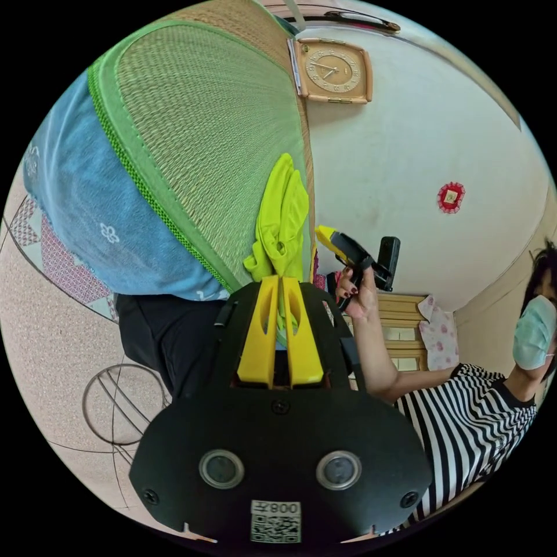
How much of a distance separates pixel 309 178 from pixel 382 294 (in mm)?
1972

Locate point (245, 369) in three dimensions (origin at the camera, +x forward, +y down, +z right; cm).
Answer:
(6.4, 3.7, -1.5)

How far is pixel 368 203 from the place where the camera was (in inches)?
43.02

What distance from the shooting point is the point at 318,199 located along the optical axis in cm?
118.7

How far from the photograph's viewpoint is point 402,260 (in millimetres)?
1519

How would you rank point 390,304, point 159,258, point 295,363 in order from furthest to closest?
point 390,304, point 159,258, point 295,363

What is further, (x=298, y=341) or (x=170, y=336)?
(x=170, y=336)

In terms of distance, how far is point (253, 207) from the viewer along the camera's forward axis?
0.250m

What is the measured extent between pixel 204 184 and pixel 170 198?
0.048 meters

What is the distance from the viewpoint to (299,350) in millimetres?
72

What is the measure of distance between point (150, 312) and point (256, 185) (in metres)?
0.286

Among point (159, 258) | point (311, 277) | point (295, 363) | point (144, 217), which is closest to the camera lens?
point (295, 363)

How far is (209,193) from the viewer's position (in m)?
0.141

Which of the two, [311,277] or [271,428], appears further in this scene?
[311,277]

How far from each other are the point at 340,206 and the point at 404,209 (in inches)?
21.95

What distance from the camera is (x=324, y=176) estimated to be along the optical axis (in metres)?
0.999

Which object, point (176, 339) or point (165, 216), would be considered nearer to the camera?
point (165, 216)

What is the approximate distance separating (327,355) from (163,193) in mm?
148

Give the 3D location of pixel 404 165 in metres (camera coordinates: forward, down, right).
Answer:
(0.729, -0.799, 0.838)

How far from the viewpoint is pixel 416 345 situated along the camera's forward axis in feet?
5.475

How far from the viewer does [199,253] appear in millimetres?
140

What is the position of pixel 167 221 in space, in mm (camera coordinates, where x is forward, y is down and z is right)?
(102, -47, -87)

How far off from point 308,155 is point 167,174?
100.4 centimetres
